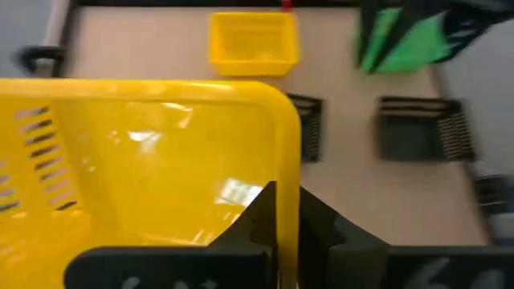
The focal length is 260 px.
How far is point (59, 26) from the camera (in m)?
0.519
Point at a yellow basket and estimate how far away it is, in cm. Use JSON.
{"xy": [254, 42], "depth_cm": 53.2}
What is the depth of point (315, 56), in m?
0.533
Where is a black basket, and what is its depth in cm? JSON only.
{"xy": [423, 133], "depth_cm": 48.9}
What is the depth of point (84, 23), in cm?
53.0
